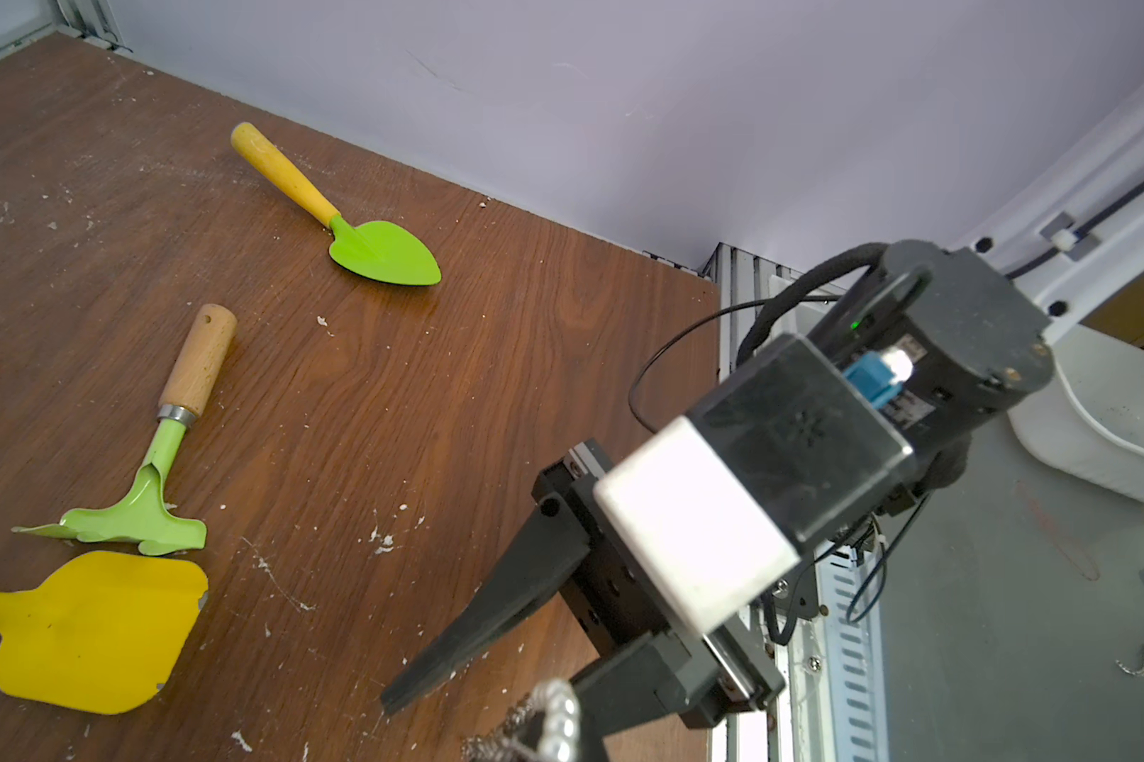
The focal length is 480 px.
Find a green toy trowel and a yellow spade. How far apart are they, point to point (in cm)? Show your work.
Green toy trowel: at (374, 249), depth ≈ 42.8 cm
Yellow spade: at (94, 633), depth ≈ 24.3 cm
Difference across the image ≈ 26.4 cm
Depth difference = 42.8 - 24.3 = 18.5 cm
Straight-line distance = √(difference across the image² + depth difference²) = √(26.4² + 18.5²) = 32.2 cm
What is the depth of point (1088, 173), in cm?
17.4
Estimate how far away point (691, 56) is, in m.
0.445
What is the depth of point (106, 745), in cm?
23.0
